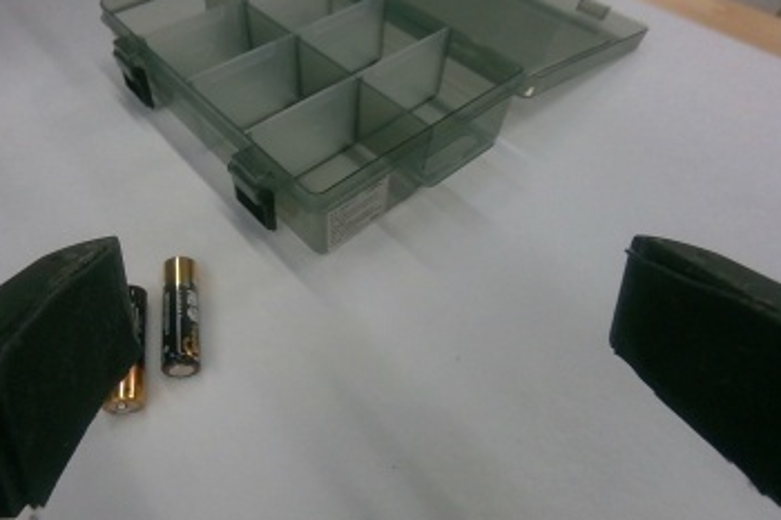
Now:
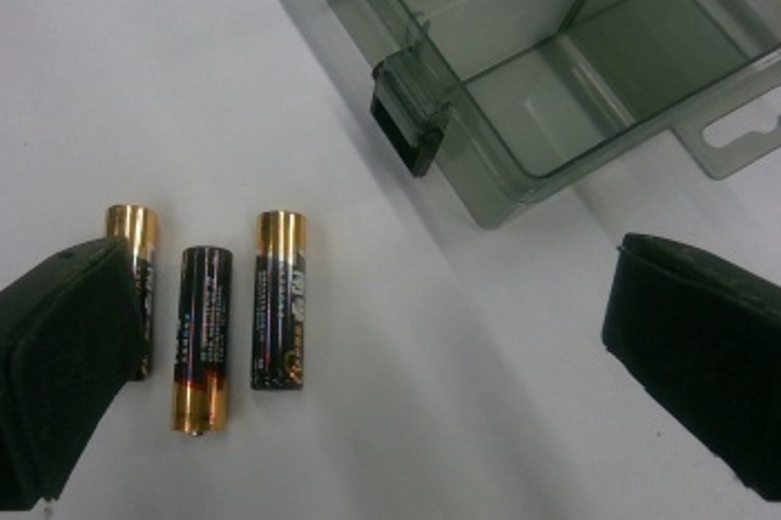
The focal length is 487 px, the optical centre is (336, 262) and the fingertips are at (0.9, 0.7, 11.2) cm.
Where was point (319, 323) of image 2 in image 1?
[211, 327]
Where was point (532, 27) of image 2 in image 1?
[332, 138]
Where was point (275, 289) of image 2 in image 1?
[175, 301]
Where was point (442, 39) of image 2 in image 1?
[267, 144]
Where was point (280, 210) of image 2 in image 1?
[176, 256]
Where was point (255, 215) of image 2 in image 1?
[160, 263]
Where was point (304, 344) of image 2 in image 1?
[199, 338]
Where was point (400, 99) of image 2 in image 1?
[244, 178]
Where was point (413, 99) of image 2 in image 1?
[251, 175]
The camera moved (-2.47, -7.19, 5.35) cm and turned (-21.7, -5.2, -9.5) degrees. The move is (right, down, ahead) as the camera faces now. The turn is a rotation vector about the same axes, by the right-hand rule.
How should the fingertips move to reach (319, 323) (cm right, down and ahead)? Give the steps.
Match in image 1: (211, 327)
Lens distortion: small
Corrected for the turn = (211, 327) rotated by (21.7, 5.2, 9.5) degrees = (261, 123)
Parallax in y = 123 - 323 = -200 px
Pixels from centre = 123 - 262 = -139 px
Depth = (focal length · move down - pixels from centre · move ahead) / parallax = (487 · (-7.19) - (-139) · 5.35) / (-200) = (-3501.53 - (-743.65)) / (-200) = -2757.88 / (-200) = 13.8 cm
Right of the camera = (x - centre x) · depth / focal length = (319 - 336) · 13.8 / 487 = -0.5 cm
Down from the camera = (y - centre y) · depth / focal length = (323 - 262) · 13.8 / 487 = 1.7 cm
Offset = (right, down, depth) - fingertips = (-0.5, 1.7, 13.8) - (0.9, 0.7, 11.2) = (-1.4, 1.0, 2.6) cm
If I closed now, would that point be between the fingertips? no
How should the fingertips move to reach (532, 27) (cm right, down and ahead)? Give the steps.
Match in image 1: (332, 138)
Lens distortion: small
Corrected for the turn = (332, 138) rotated by (21.7, 5.2, 9.5) degrees = (423, -87)
Parallax in y = -87 - 27 = -114 px
Pixels from centre = -87 - 262 = -349 px
Depth = (focal length · move down - pixels from centre · move ahead) / parallax = (487 · (-7.19) - (-349) · 5.35) / (-114) = (-3501.53 - (-1867.15)) / (-114) = -1634.38 / (-114) = 14.3 cm
Right of the camera = (x - centre x) · depth / focal length = (532 - 336) · 14.3 / 487 = 5.8 cm
Down from the camera = (y - centre y) · depth / focal length = (27 - 262) · 14.3 / 487 = -6.9 cm
Offset = (right, down, depth) - fingertips = (5.8, -6.9, 14.3) - (0.9, 0.7, 11.2) = (4.9, -7.6, 3.1) cm
If I closed now, would that point be between the fingertips? no
